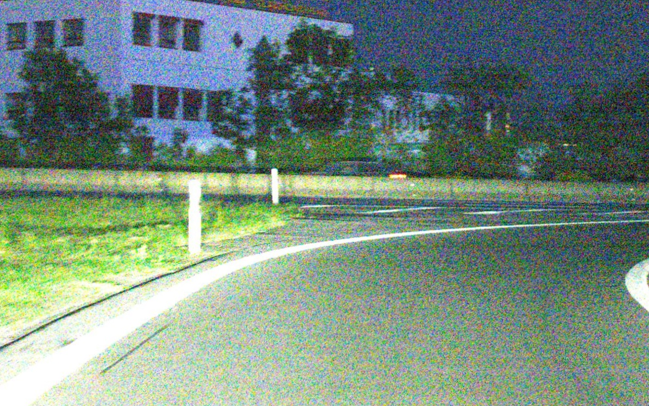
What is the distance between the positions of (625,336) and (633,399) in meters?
4.69

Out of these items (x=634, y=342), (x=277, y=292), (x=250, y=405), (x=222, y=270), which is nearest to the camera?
(x=250, y=405)

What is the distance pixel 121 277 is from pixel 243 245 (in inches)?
295

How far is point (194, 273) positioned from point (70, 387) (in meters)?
10.8

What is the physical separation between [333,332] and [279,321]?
867 millimetres

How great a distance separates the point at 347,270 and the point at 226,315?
718 centimetres

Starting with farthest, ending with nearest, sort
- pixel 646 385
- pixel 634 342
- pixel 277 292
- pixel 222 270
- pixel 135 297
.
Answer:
1. pixel 222 270
2. pixel 277 292
3. pixel 135 297
4. pixel 634 342
5. pixel 646 385

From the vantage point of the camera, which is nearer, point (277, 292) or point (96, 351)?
point (96, 351)

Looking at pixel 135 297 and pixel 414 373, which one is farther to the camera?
pixel 135 297

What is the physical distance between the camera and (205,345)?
14707mm

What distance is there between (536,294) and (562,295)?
0.37 m

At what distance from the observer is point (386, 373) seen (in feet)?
43.9

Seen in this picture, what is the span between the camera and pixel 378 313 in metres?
18.5

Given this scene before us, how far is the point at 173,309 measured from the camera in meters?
17.7

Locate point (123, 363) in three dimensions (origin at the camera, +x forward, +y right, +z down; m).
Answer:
(13.12, -1.39, 1.11)

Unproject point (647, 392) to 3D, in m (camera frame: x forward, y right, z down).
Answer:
(12.93, 2.19, 1.28)

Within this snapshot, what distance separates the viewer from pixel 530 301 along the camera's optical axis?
20.7m

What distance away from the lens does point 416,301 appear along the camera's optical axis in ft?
65.8

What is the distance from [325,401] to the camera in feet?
38.7

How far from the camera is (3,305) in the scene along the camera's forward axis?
1712 cm

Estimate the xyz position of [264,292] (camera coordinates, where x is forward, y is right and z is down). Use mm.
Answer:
(20256, -645, 951)

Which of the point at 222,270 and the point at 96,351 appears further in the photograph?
the point at 222,270

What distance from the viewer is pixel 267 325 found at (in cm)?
1671
